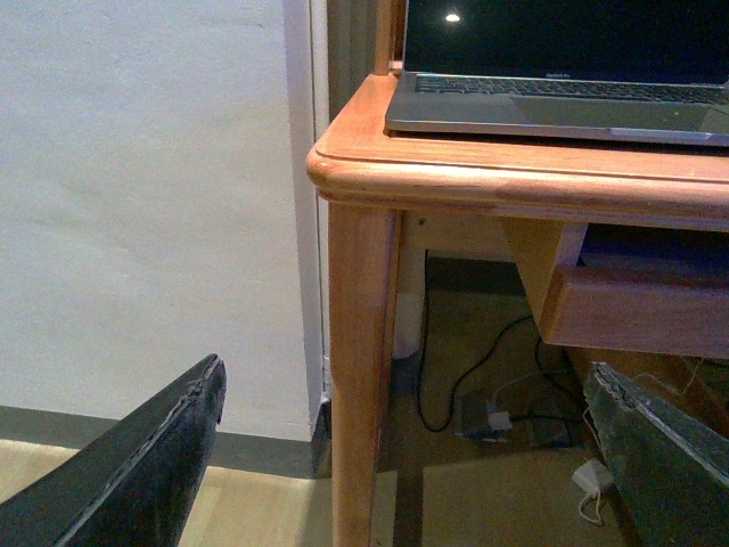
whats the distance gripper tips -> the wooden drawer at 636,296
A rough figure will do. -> 222 mm
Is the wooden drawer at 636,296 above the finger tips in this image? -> yes
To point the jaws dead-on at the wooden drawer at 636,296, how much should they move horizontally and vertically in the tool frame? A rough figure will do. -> 151 mm right, then 71 mm down
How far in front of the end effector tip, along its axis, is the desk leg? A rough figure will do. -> 184 mm
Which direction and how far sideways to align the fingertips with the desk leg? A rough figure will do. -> 9 mm left
